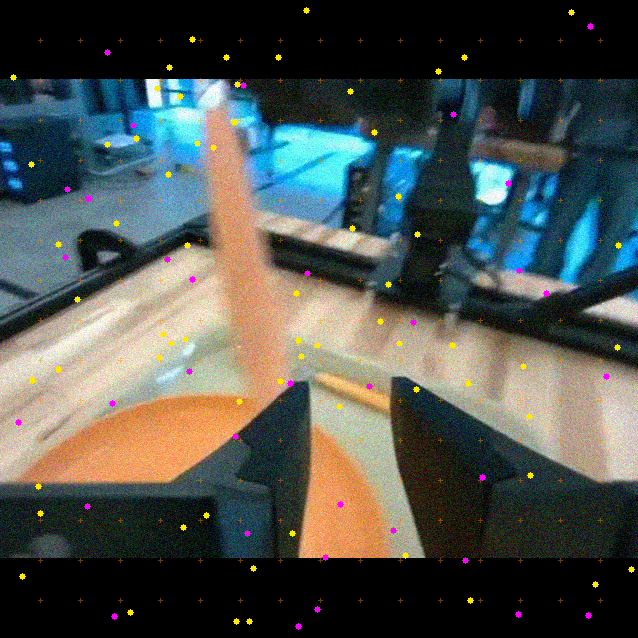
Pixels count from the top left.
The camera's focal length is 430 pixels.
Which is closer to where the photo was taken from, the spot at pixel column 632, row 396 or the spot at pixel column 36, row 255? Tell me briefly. The spot at pixel column 632, row 396 sits closer.
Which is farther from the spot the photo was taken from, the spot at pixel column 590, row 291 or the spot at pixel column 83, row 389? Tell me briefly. Looks like the spot at pixel column 590, row 291.
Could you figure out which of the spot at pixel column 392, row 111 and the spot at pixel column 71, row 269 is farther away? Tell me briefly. Farther: the spot at pixel column 71, row 269
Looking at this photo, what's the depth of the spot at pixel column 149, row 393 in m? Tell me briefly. It's 0.395 metres away.
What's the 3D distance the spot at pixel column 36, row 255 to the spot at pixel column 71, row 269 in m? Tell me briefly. Best guess: 0.295 metres.
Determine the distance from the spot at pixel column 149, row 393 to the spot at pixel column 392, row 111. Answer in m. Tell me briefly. Around 0.337 metres, point to point.
